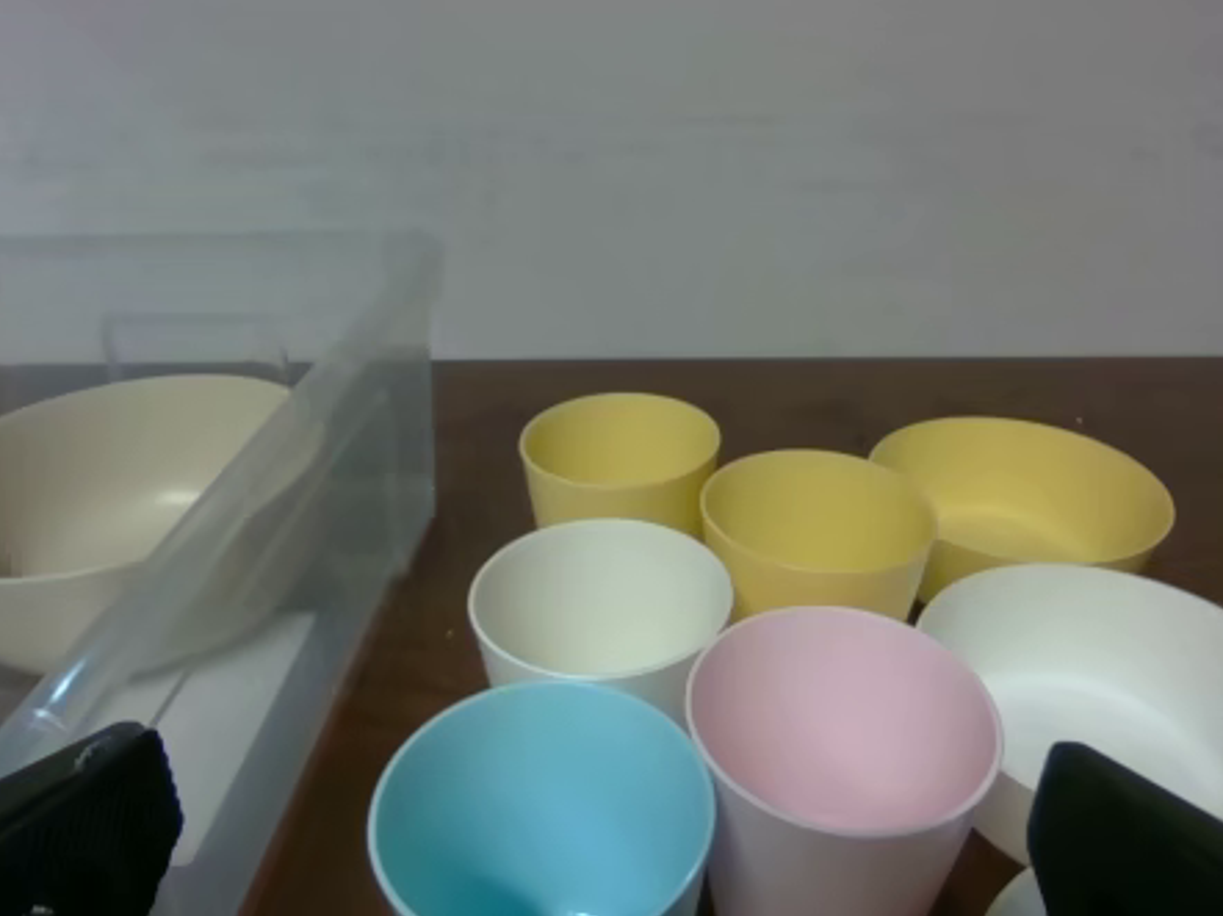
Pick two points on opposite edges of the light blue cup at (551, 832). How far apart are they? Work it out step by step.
Physical span ≈ 7.5 cm
Endpoints: (369, 832), (712, 832)
Span in pixels = 712 - 369 = 343 px
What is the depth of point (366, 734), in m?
0.331
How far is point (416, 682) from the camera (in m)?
0.355
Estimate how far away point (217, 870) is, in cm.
26.1
